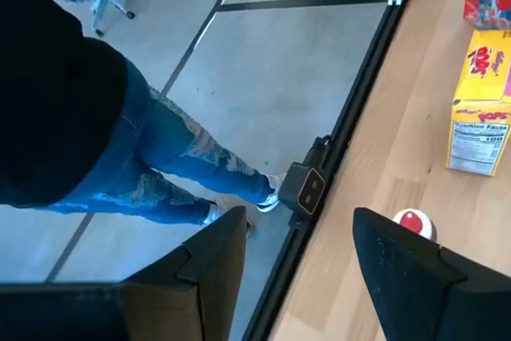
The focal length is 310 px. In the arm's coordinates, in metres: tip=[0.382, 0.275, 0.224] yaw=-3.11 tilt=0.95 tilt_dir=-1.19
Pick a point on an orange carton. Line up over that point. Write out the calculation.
Orange carton: at (488, 96)
Where the gripper would land: (390, 296)
Gap right in the picture ≈ 0.102 m
Gap up in the picture ≈ 0.111 m
Picture right, in the arm's axes = (cos(yaw), sin(yaw)) = (cos(-3.11), sin(-3.11)) = (-1.000, -0.032)
Picture up, in the arm's axes = (-sin(yaw), cos(yaw)) = (0.032, -1.000)
Move = gap right × picture right + gap up × picture up = 0.102 × (-1.000, -0.032) + 0.111 × (0.032, -1.000) = (-0.098, -0.114) m
Target = tip + move = (0.382, 0.275) + (-0.098, -0.114) = (0.284, 0.161) m
Length of the move = √((-0.098)² + (-0.114)²) = 0.150 m
Lined up before moving (within 0.02 m)? 0.150 ≥ 0.02, so no
